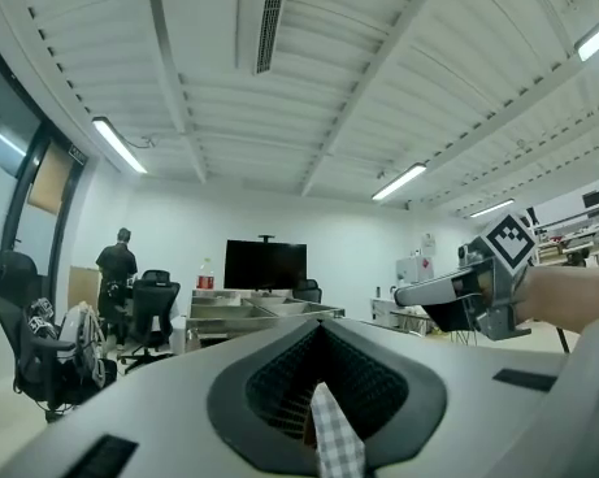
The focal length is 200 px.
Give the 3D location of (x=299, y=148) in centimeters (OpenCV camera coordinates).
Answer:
(-1.7, -124.7, 253.6)

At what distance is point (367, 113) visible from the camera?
72.85 inches

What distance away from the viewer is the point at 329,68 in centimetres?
136.0

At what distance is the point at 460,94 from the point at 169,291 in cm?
373.5

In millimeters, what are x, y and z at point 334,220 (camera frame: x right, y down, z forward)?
(670, -359, 3691)

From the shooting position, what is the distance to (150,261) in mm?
2832

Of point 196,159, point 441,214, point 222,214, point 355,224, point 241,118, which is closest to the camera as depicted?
point 241,118

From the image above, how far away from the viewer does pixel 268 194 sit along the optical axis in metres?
3.52

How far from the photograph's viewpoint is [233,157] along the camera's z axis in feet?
9.34

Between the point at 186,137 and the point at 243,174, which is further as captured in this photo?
the point at 243,174

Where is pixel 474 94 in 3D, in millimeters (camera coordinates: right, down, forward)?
(1843, -1526, 1260)

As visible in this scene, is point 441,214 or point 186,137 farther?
point 441,214

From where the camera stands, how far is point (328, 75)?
4.733ft

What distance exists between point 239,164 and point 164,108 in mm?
1429

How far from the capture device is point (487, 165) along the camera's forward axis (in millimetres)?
2431

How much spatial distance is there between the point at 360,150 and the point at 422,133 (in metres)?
0.89

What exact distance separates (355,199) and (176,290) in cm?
344.8

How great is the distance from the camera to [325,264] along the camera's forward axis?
349.4cm

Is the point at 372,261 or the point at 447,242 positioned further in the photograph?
the point at 447,242

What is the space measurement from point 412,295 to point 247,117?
247.3cm

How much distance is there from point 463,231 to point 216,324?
20.440 ft

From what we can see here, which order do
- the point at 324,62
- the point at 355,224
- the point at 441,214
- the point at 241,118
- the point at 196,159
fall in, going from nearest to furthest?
the point at 324,62 < the point at 241,118 < the point at 196,159 < the point at 355,224 < the point at 441,214

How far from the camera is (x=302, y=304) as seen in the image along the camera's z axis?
2.488ft
